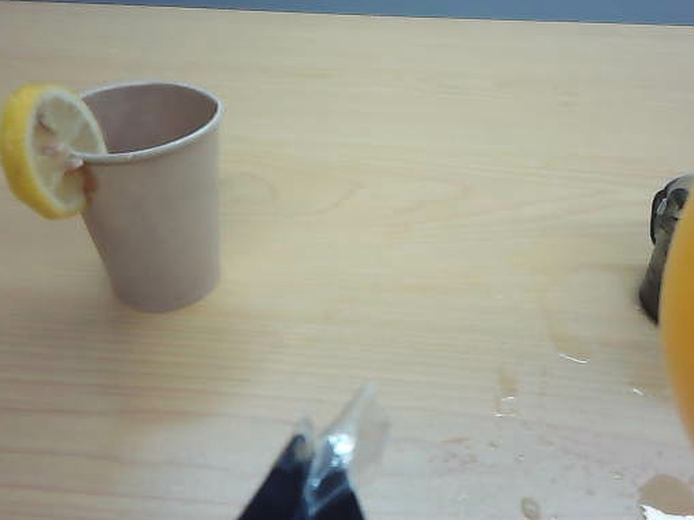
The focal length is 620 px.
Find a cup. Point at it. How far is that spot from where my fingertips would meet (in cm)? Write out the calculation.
Where the fingertips would meet: at (310, 461), depth ≈ 9.5 cm
Cup: at (151, 210), depth ≈ 26.9 cm
Forward = object depth − fingertip depth = 26.9 − 9.5 = 17.4 cm
Right of the fingertips ≈ -8.6 cm
Down from the fingertips ≈ -3.9 cm
Distance = √(forward² + right² + down²) = √(17.4² + (-8.6)² + (-3.9)²) = 19.8 cm
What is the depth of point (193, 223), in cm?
28.8
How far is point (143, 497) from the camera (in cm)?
22.7
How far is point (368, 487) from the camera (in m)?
0.231
